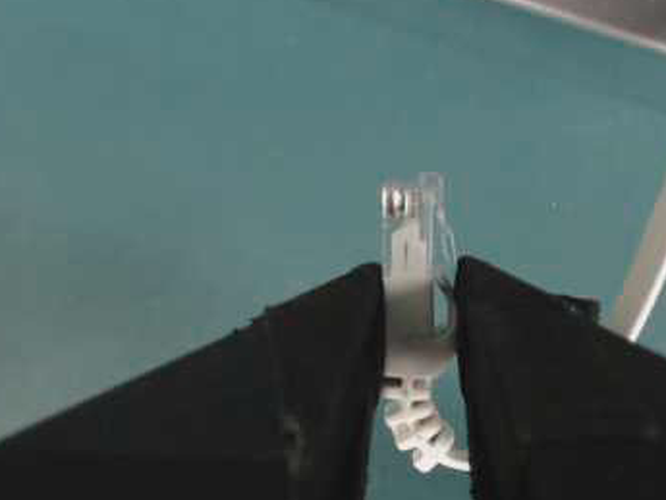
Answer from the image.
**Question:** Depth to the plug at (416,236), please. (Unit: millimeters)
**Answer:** Its depth is about 159 millimeters.

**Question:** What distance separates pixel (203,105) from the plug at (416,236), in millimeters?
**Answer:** 101 millimeters

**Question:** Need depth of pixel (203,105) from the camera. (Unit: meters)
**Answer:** 0.250 meters.

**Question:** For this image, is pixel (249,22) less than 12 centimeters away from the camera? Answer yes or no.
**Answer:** no

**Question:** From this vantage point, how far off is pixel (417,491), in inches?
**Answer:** About 9.9 inches.

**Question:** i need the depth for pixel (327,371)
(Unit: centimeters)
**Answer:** Somewhere near 10.7 centimeters.

